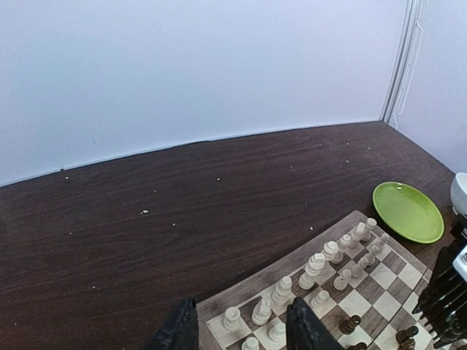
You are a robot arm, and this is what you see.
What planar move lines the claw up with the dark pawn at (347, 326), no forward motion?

10.3 cm to the right / 12.4 cm down

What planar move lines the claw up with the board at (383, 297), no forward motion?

16.4 cm to the right / 13.0 cm down

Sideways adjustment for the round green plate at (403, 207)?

29.1 cm to the right

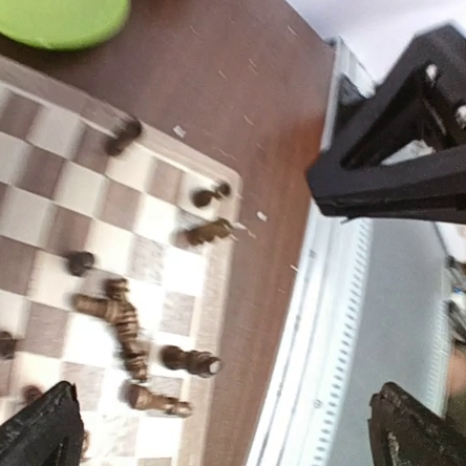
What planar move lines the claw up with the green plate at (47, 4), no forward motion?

15.4 cm to the left / 16.0 cm up

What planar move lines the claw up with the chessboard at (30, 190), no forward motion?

12.1 cm to the left / 2.5 cm up

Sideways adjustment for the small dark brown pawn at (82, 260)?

8.5 cm to the left

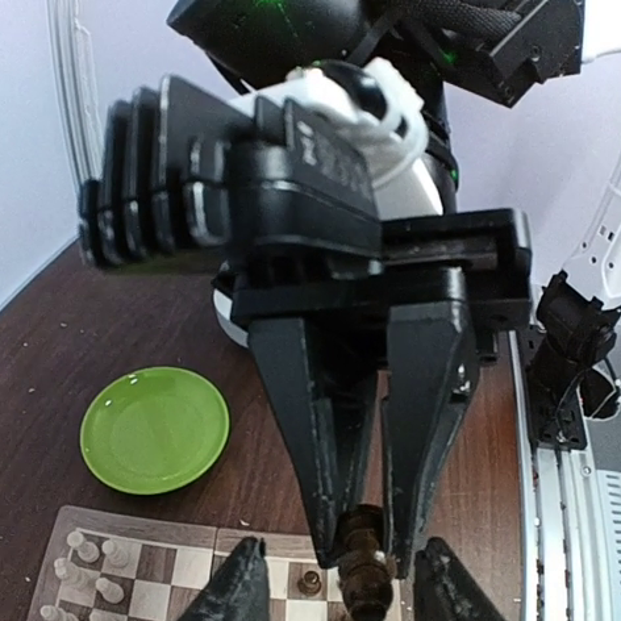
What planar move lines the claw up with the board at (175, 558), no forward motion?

12.8 cm to the left / 19.6 cm down

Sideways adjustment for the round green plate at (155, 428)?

18.4 cm to the left

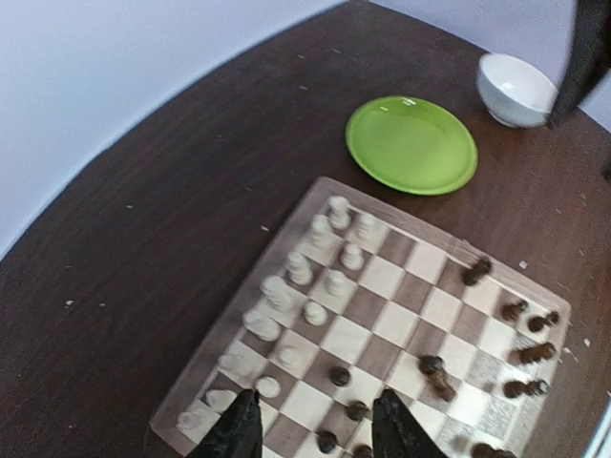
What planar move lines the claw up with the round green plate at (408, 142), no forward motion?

10.5 cm to the right / 4.2 cm up

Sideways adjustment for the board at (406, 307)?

7.3 cm to the right

